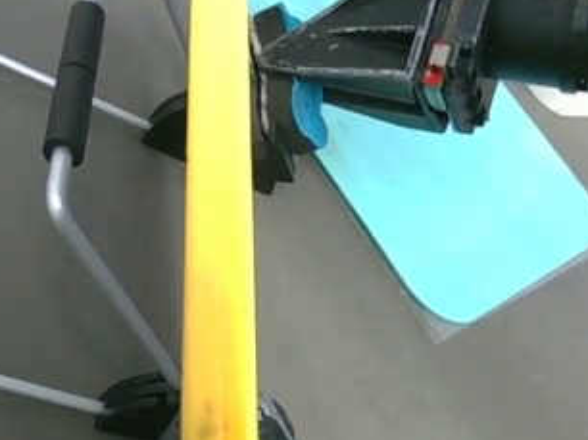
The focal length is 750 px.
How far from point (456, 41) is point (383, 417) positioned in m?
0.165

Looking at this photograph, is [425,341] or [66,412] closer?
[66,412]

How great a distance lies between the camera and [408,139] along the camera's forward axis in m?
0.492

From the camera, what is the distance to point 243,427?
69 millimetres

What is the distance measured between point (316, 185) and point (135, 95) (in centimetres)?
10.7

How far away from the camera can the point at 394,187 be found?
452 mm

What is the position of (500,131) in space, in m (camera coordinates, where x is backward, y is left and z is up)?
(-0.573, -0.149, 0.063)

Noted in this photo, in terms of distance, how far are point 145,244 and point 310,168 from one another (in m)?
0.128

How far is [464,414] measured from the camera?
371 mm

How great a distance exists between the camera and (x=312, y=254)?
1.236 ft

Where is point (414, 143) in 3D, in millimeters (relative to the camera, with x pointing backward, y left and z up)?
(-495, -75, 47)

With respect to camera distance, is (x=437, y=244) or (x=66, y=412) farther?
(x=437, y=244)

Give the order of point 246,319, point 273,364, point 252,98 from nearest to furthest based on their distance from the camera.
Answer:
point 246,319 → point 273,364 → point 252,98

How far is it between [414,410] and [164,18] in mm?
249

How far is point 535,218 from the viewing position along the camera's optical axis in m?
0.527

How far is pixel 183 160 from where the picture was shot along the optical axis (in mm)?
364

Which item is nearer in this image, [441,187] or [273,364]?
[273,364]

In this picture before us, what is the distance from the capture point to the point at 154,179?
346 mm

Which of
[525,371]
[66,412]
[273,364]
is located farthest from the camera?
[525,371]

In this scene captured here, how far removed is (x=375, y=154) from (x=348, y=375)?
0.534 feet

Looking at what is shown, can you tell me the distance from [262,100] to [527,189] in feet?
0.825

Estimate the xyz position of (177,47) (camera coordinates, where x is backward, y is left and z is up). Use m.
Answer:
(-0.417, 0.064, 0.093)

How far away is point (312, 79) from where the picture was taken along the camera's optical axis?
0.365 metres
